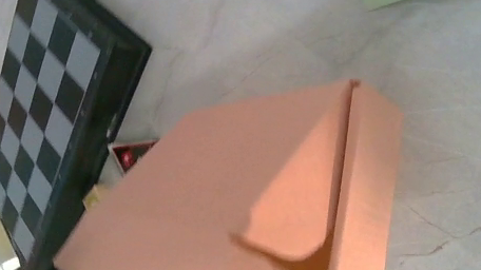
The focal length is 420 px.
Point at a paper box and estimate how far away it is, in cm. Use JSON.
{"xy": [252, 215], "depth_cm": 15.3}
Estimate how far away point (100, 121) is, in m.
0.398
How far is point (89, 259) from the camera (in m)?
0.205
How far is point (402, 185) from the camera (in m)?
0.245
